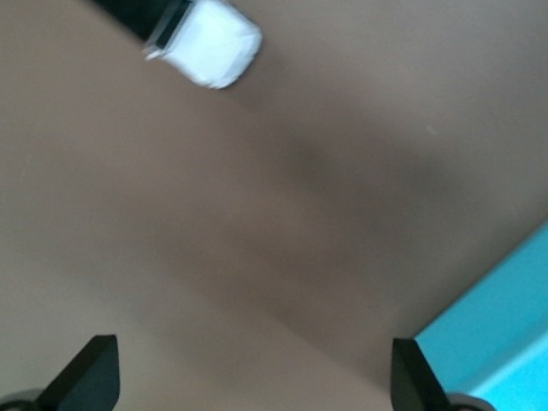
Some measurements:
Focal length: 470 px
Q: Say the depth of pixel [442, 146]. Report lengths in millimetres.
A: 325 mm
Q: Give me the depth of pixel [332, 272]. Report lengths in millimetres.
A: 378 mm
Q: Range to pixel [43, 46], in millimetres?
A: 344 mm
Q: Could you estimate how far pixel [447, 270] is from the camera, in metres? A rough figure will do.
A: 0.36 m
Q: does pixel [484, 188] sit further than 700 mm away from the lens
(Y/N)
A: N
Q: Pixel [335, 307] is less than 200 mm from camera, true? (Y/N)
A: N
